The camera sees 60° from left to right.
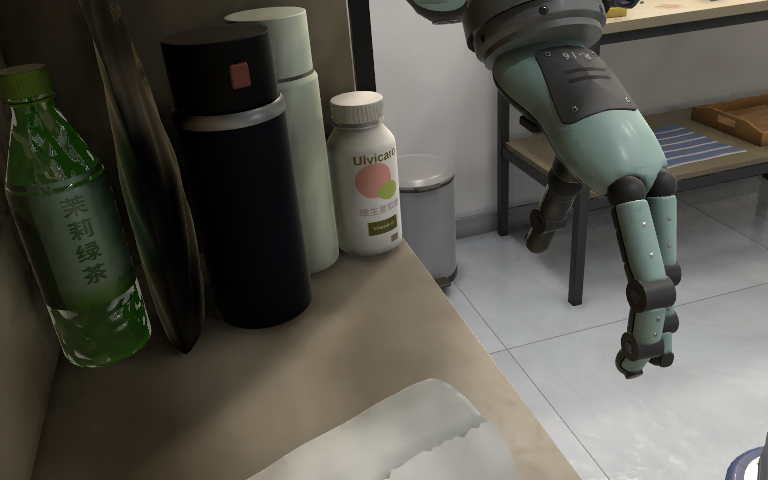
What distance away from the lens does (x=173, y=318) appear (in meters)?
0.50

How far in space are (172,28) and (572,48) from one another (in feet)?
1.26

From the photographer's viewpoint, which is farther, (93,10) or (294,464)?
(93,10)

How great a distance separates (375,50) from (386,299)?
5.243 ft

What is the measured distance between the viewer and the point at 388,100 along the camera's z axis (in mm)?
2106

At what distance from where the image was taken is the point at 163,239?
1.551ft

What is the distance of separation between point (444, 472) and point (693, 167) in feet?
6.11

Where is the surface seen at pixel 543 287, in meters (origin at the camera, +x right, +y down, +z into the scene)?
(0.490, 0.146, 2.065)

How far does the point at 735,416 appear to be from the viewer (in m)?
1.53

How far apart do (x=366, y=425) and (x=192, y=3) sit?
0.40m

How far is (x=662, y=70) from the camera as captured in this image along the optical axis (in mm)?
2349

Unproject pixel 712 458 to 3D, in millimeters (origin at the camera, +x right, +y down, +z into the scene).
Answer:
(696, 463, 1423)

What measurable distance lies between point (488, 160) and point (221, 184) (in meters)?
1.91

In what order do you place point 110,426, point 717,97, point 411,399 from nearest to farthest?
point 411,399
point 110,426
point 717,97

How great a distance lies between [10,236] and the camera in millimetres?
463

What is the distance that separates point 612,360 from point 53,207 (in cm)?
156.0

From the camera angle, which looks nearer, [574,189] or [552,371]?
[574,189]

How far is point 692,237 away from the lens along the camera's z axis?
227.0 cm

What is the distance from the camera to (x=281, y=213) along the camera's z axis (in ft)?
1.63

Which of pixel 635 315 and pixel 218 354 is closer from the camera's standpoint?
pixel 635 315

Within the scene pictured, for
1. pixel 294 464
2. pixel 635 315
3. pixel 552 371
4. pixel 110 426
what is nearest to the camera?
pixel 635 315

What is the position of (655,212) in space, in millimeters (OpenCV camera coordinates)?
(111, -11, 276)

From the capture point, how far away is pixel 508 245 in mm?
2319
